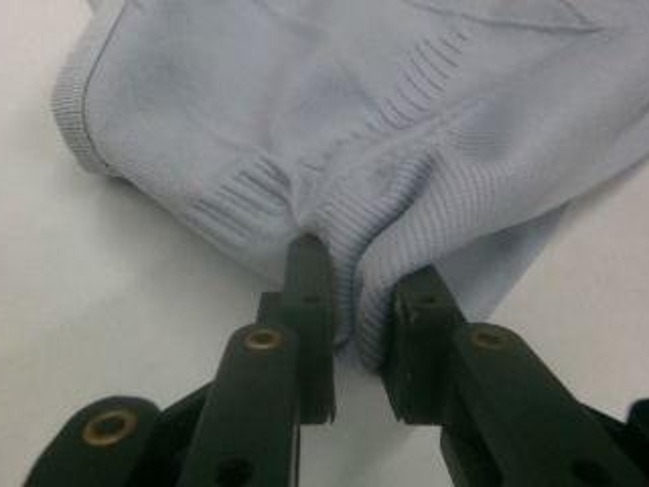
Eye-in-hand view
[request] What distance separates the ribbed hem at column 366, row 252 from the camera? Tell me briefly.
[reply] Maybe 9.8 cm.
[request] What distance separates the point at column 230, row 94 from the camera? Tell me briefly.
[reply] Maybe 14.7 cm.
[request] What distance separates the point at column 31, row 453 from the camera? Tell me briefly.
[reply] Maybe 10.4 cm.
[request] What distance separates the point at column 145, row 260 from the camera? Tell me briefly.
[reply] Maybe 13.1 cm.
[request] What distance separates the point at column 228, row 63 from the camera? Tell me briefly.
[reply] Maybe 15.5 cm.
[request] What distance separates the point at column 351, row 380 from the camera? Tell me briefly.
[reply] Maybe 12.7 cm.
